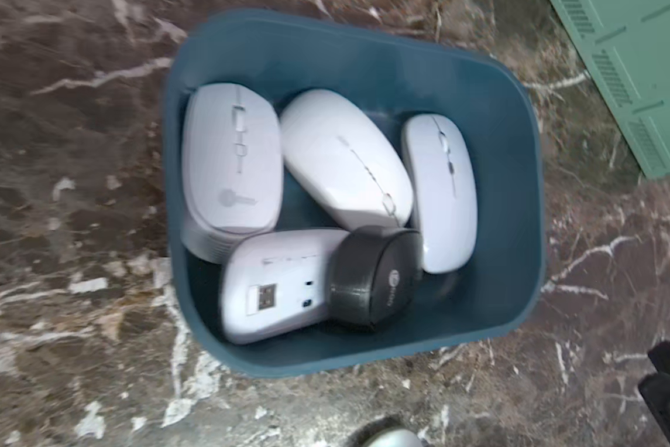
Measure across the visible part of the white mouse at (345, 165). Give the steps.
Real size ≈ 6.1 cm
Endpoints: (313, 197), (380, 131)
Size in pixels = sqrt((380 - 313)^2 + (197 - 131)^2) = 94 px
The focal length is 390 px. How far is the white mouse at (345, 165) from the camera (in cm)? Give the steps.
Depth = focal length * real size / size in pixels = 390 * 6.1 / 94 = 25.3 cm
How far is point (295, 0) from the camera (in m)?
0.269
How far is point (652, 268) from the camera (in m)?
0.437
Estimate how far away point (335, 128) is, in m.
0.245
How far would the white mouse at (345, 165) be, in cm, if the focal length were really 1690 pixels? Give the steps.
Depth = focal length * real size / size in pixels = 1690 * 6.1 / 94 = 109.7 cm
